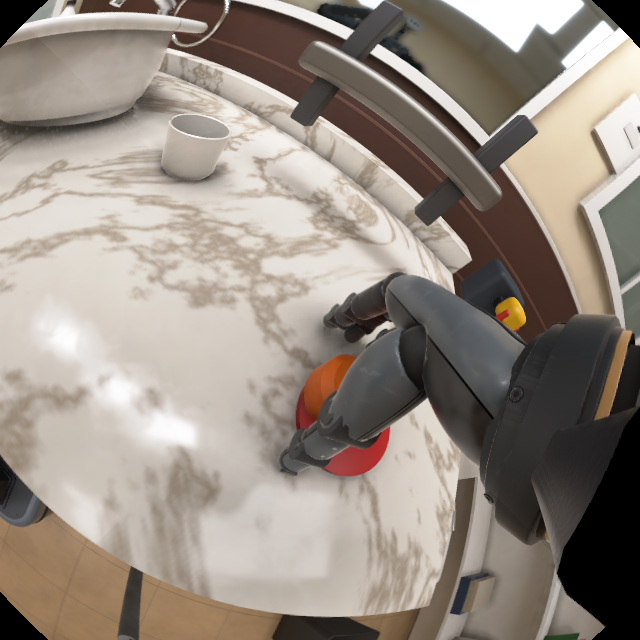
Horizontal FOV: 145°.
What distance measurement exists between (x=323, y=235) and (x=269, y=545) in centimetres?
30.6

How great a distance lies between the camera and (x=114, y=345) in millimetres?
119

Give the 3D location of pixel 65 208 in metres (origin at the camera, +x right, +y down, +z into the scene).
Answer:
(-0.219, -0.096, 0.122)

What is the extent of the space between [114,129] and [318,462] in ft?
1.39

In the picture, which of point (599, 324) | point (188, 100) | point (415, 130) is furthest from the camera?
point (188, 100)

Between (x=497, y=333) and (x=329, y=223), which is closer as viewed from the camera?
(x=497, y=333)

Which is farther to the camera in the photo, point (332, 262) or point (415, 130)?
point (332, 262)

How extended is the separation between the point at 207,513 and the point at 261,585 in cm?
6.3

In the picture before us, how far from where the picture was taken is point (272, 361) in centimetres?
18.0

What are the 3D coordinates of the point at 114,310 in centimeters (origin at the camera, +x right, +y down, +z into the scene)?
(-13.5, -0.6, 12.8)

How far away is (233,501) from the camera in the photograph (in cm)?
11.7

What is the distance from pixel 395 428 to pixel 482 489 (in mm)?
1429

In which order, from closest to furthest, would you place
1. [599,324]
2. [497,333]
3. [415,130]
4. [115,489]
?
[599,324], [497,333], [115,489], [415,130]

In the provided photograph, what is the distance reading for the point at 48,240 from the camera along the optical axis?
0.349ft

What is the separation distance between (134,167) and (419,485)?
433mm

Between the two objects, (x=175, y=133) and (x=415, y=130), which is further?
(x=415, y=130)

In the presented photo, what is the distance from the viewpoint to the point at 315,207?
12.51 inches

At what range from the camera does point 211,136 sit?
0.22 m

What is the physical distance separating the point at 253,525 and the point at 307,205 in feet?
1.11

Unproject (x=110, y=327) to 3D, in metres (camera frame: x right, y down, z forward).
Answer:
(-0.133, 0.005, 0.122)

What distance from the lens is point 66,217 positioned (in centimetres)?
12.1

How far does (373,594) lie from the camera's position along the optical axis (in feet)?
0.38

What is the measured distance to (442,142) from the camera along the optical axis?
0.18m
